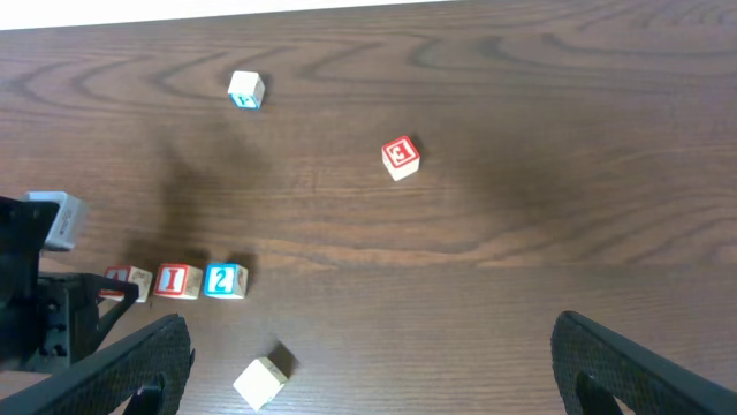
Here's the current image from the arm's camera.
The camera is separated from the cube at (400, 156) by 38 cm.
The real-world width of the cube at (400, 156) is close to 3 cm.
